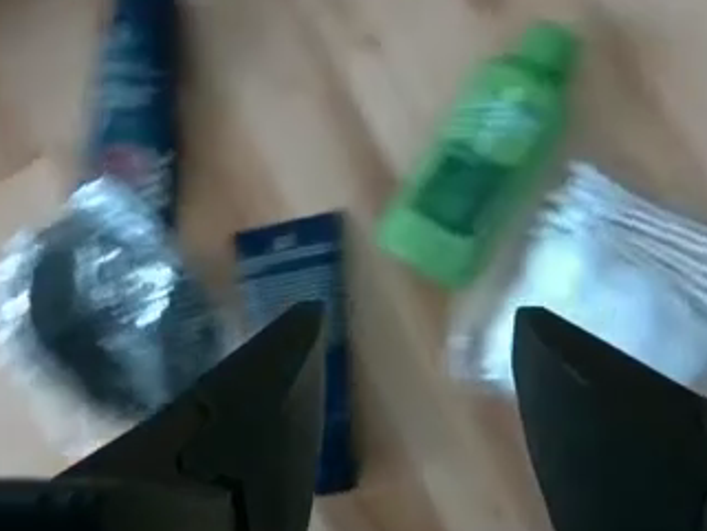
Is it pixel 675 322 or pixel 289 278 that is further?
pixel 289 278

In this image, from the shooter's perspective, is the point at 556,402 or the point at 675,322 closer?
the point at 556,402

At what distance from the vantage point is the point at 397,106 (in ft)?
0.903

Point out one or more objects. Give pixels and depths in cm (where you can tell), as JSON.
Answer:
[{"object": "white packet", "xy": [639, 272], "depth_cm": 24.4}, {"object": "silvery-clear packet", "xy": [86, 298]}, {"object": "dark blue tube", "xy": [135, 84], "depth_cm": 27.3}, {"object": "green bottle", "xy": [479, 153], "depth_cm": 24.5}]

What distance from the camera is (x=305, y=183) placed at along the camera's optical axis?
282 millimetres

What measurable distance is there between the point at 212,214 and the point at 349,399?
0.093 meters

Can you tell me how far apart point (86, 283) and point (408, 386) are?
13.3 centimetres

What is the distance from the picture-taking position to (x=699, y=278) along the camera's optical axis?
243 millimetres

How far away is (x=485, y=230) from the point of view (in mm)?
250

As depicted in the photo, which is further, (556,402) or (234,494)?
(556,402)

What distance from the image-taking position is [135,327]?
11.08 inches

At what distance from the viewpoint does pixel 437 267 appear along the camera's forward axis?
0.828ft

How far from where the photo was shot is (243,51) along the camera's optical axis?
0.287m

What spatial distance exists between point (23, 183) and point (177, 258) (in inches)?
3.28

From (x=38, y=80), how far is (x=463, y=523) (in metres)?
0.252

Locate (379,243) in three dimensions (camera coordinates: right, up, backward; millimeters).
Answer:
(10, 9, -276)

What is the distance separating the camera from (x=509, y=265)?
0.839 ft

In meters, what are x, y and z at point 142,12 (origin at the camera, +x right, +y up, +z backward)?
(-0.082, 0.098, -0.270)
